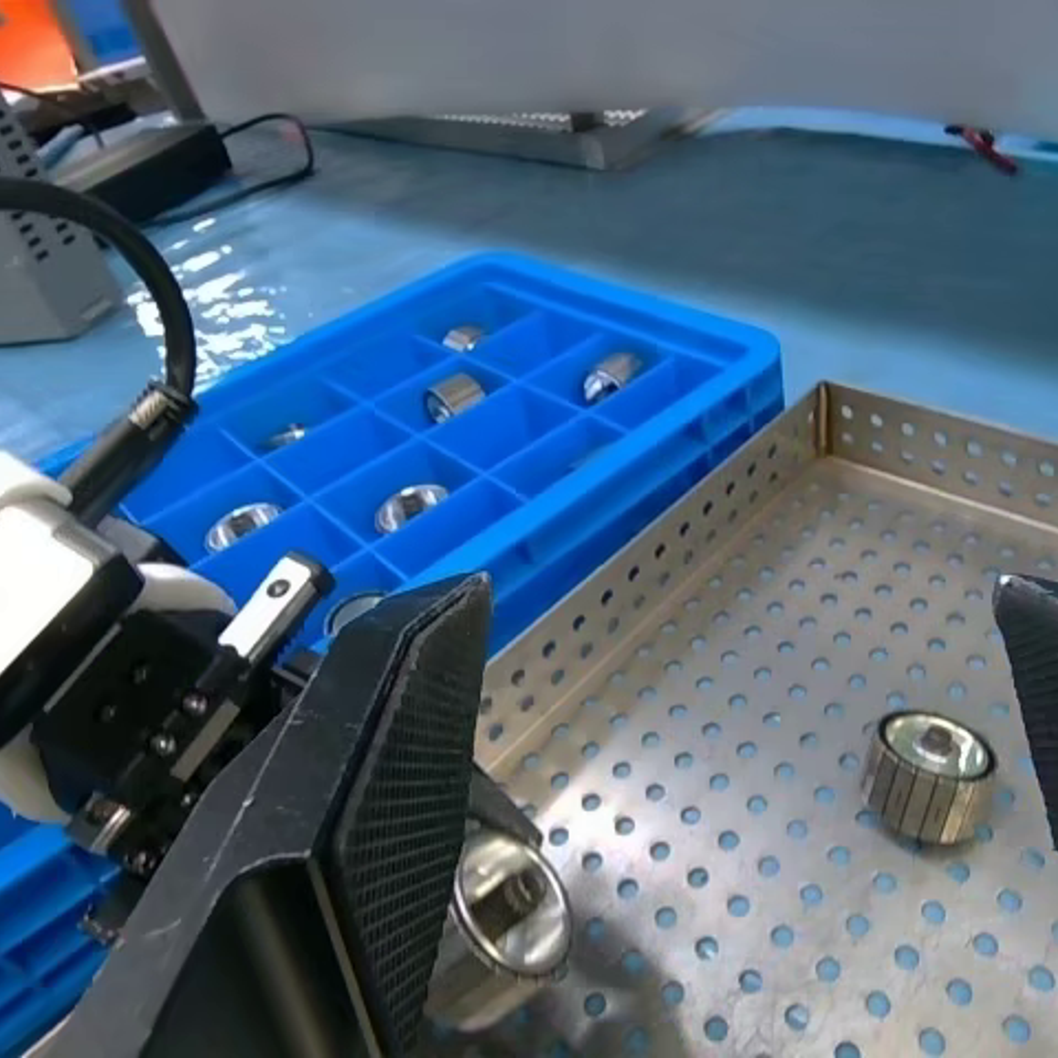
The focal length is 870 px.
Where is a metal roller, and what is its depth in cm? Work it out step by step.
Pixel: (929, 772)
Edge pixels: (867, 762), (991, 793)
Span in the image = √((991 − 867)² + (793 − 762)²) = 128 px
Physical span ≈ 3.4 cm
Depth = focal length × physical span / span in the image = 870 × 3.4 / 128 = 23.1 cm
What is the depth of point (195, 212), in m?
0.858
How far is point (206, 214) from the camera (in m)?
0.855
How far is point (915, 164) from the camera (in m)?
0.625
